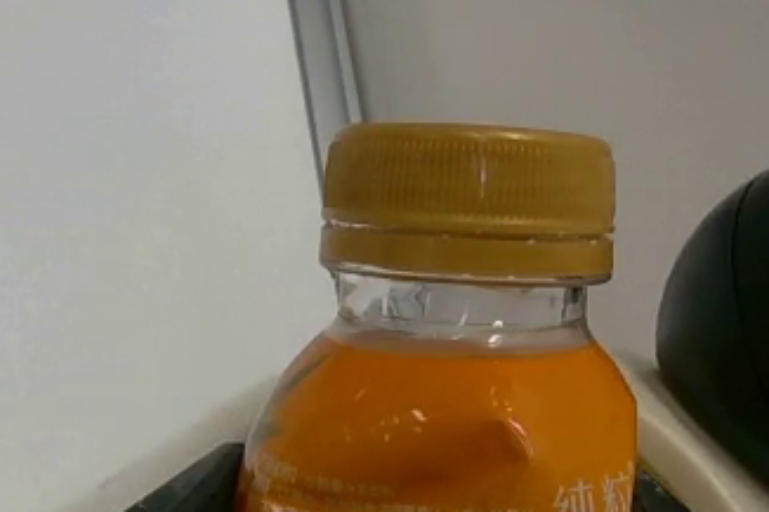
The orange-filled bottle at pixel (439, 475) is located 0.043 m from the end effector's fingertips.
